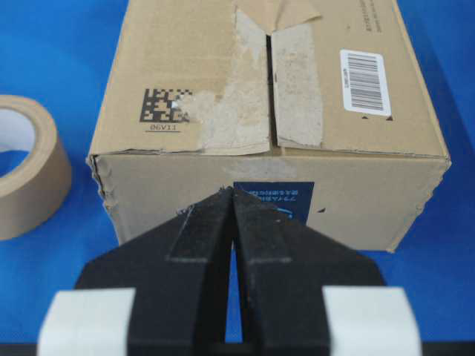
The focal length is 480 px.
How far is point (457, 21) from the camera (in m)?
0.547
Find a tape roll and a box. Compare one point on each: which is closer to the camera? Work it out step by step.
Tape roll: pixel (35, 188), depth ≈ 33.2 cm
Box: pixel (294, 103), depth ≈ 29.4 cm
Comparison: 29.4 < 33.2
Closer to the camera: box
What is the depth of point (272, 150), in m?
0.274
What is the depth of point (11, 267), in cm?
33.8
